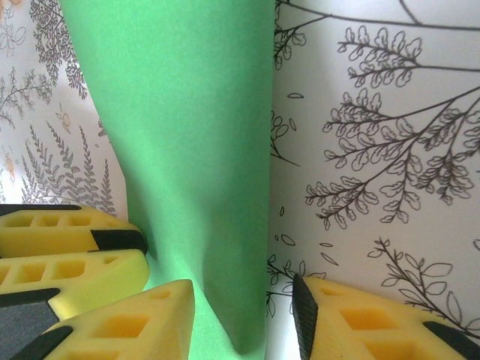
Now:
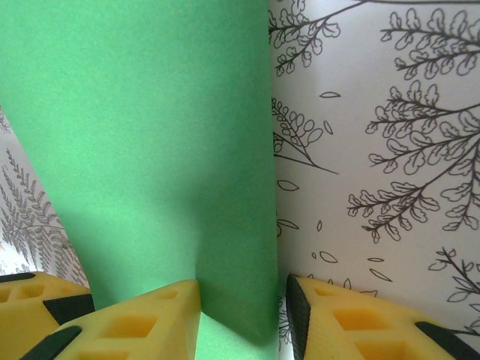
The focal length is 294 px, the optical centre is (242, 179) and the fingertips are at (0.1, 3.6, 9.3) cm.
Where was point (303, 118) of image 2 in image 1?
[273, 114]
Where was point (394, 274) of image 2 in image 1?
[340, 258]
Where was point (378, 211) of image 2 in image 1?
[329, 202]
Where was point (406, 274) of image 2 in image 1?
[350, 260]
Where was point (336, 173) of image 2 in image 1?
[297, 165]
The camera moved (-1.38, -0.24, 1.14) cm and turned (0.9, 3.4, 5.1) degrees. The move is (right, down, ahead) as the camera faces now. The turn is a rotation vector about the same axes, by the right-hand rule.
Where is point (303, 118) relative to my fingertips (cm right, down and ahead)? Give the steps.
In image 1: (273, 114)
Lens distortion: small
Without the rotation = (273, 114) rotated by (-0.9, -3.4, -5.1) degrees = (250, 117)
Parallax in x = 250 - 303 = -53 px
Pixels from centre = 250 - 242 = 8 px
Depth = (focal length · move right - pixels from centre · move ahead) / parallax = (294 · (-1.38) - 8 · 1.14) / (-53) = (-405.72 - 9.12) / (-53) = -414.84 / (-53) = 7.8 cm
Right of the camera = (x - centre x) · depth / focal length = (303 - 242) · 7.8 / 294 = 1.6 cm
Down from the camera = (y - centre y) · depth / focal length = (118 - 179) · 7.8 / 294 = -1.6 cm
From the fingertips = (right, down, depth) - fingertips = (1.6, -1.6, 7.8) - (0.1, 3.6, 9.3) = (1.5, -5.2, -1.5) cm
Between the fingers? no
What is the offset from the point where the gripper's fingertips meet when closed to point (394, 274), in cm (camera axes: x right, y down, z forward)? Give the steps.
In image 1: (340, 258)
Lens distortion: small
Without the rotation = (340, 258) rotated by (-0.9, -3.4, -5.1) degrees = (328, 253)
Parallax in x = 328 - 394 = -66 px
Pixels from centre = 328 - 242 = 86 px
Depth = (focal length · move right - pixels from centre · move ahead) / parallax = (294 · (-1.38) - 86 · 1.14) / (-66) = (-405.72 - 98.04) / (-66) = -503.76 / (-66) = 7.6 cm
Right of the camera = (x - centre x) · depth / focal length = (394 - 242) · 7.6 / 294 = 3.9 cm
Down from the camera = (y - centre y) · depth / focal length = (274 - 179) · 7.6 / 294 = 2.5 cm
From the fingertips = (right, down, depth) - fingertips = (3.9, 2.5, 7.6) - (0.1, 3.6, 9.3) = (3.8, -1.1, -1.7) cm
Between the fingers? maybe
